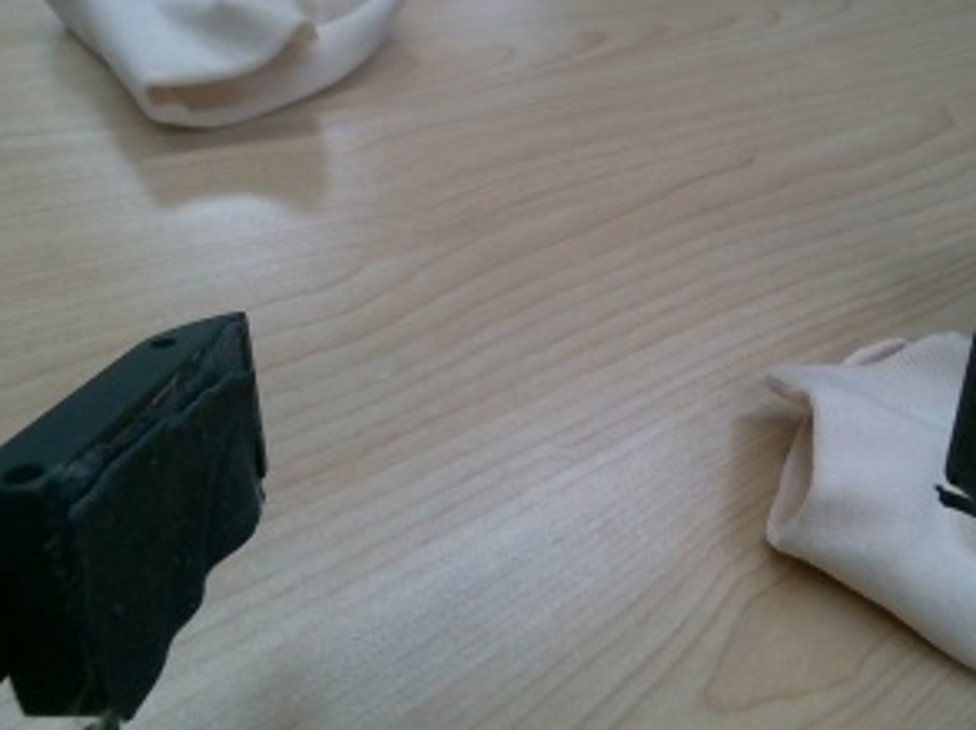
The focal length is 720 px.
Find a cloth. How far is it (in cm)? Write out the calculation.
Pixel: (220, 44)
Edge pixels: (78, 37), (387, 33)
Size in pixels = √((387 - 78)² + (37 - 33)²) = 309 px
True size ≈ 9.5 cm
Depth = focal length · true size / size in pixels = 720 · 9.5 / 309 = 22.1 cm
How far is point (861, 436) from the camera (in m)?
0.152
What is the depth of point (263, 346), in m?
0.169
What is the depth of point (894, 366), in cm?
18.8
